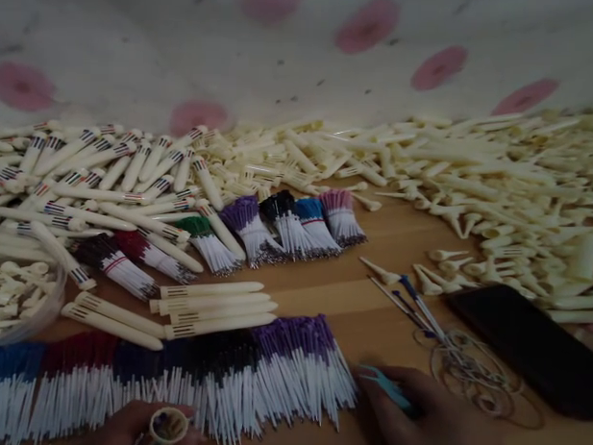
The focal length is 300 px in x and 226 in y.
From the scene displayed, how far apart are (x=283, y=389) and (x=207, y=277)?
0.539 ft

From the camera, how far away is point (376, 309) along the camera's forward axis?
38.5cm

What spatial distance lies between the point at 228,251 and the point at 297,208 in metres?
0.131

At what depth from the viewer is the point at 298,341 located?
313mm

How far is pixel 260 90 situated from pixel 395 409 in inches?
20.90

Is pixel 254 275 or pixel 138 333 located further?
pixel 254 275

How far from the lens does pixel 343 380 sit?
30.3cm

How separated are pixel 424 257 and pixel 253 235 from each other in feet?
0.750

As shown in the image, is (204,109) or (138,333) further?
(204,109)

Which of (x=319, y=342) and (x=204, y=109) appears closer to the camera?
(x=319, y=342)

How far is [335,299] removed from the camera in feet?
1.251

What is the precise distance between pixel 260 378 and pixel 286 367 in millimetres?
28

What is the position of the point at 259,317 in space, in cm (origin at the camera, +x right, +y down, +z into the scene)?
(-3.6, 13.2, 31.8)

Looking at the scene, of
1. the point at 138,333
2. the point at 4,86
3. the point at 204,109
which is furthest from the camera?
the point at 204,109

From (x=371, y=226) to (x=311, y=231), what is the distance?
12.1 centimetres

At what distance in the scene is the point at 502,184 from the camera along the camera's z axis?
1.867ft

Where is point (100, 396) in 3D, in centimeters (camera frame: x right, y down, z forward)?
(-16.5, 20.9, 21.5)

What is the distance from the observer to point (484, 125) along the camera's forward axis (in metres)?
0.771

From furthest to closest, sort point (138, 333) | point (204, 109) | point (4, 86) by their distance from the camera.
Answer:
point (204, 109), point (4, 86), point (138, 333)

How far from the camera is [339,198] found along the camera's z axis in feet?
1.528

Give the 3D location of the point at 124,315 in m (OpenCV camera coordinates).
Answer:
(-0.169, 0.128, 0.268)

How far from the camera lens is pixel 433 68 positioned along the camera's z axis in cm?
61.3

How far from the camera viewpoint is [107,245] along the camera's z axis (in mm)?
292
